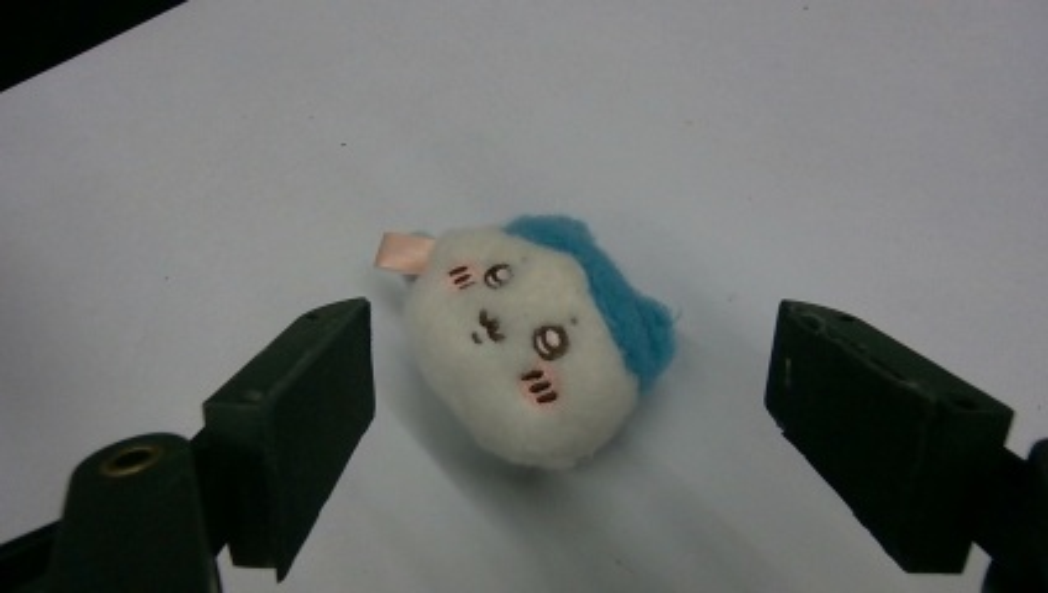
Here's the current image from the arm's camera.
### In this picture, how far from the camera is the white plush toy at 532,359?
approx. 11.2 cm

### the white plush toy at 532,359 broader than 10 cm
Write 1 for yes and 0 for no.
0

